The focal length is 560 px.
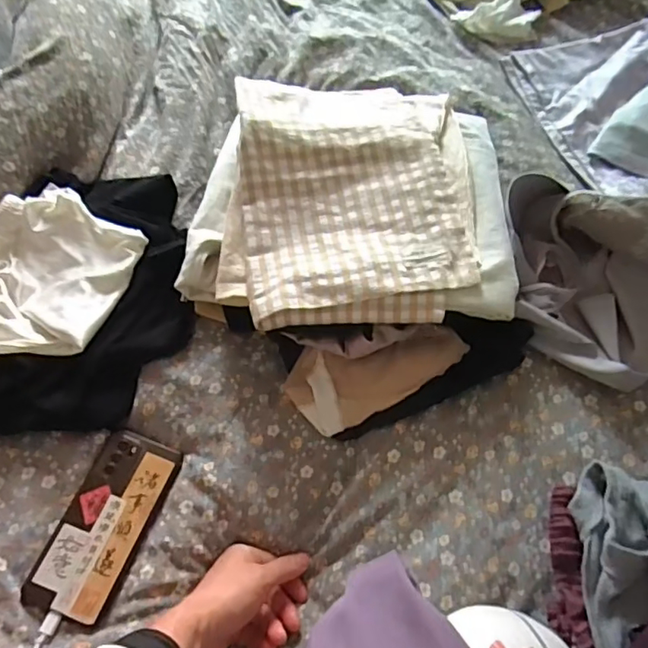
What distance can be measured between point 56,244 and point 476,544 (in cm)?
52.4

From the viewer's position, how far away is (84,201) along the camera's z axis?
631 mm

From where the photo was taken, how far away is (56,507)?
1.699 ft

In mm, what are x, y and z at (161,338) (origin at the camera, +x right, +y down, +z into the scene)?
(-171, 16, 586)

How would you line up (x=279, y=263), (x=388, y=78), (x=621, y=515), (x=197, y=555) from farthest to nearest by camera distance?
(x=388, y=78)
(x=279, y=263)
(x=197, y=555)
(x=621, y=515)

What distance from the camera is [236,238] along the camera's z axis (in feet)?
1.933

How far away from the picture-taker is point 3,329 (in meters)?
0.552

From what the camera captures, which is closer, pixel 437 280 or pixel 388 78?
pixel 437 280

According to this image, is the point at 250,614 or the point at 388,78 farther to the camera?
the point at 388,78

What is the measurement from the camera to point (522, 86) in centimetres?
79.1

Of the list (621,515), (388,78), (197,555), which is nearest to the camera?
(621,515)

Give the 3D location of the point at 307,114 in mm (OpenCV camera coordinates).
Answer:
(-19, -244, 647)

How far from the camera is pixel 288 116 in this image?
633 millimetres

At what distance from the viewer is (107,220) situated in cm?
62.2

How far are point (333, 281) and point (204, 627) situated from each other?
0.313 m

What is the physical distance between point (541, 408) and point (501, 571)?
16.3cm

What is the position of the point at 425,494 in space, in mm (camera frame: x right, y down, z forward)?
(94, 157, 512)

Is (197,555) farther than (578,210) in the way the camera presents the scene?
No

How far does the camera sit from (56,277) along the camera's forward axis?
601mm

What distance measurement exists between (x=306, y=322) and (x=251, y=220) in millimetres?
130

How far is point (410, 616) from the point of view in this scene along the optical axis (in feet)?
1.230

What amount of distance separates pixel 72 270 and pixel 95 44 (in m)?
0.340

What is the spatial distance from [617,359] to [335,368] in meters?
0.289
